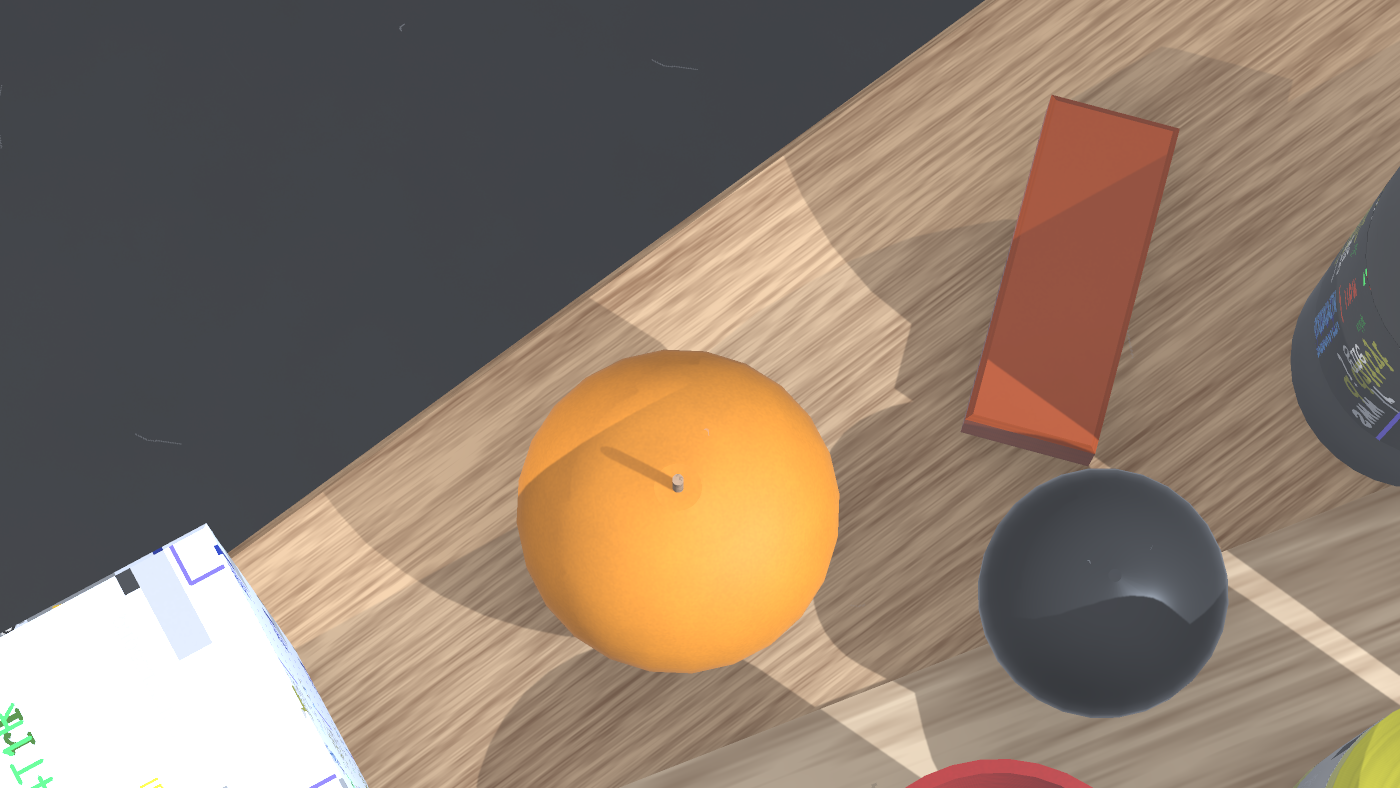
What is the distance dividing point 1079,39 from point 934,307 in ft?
0.245

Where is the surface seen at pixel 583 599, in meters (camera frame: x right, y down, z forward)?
(-0.026, 0.046, 0.961)

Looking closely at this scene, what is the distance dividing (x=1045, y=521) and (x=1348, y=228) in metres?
0.121

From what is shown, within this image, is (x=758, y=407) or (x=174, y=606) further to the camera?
(x=758, y=407)

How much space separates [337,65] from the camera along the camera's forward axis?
1832 millimetres

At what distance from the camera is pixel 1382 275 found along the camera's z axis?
0.895 meters

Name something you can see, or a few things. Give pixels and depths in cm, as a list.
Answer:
- ball [1102,593]: 95.7 cm

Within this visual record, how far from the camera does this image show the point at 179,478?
1800 millimetres

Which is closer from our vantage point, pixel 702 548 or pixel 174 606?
pixel 174 606

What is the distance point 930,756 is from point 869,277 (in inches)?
4.53

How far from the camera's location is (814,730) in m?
1.008

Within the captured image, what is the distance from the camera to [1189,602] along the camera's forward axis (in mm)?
963

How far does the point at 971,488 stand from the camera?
1.020 meters

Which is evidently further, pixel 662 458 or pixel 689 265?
pixel 689 265

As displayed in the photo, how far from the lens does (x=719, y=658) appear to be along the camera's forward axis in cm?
97.1

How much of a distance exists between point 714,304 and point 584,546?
3.75 inches

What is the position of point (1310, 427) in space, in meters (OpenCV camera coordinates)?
(0.144, 0.008, 1.021)

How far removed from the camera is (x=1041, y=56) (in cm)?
103.9
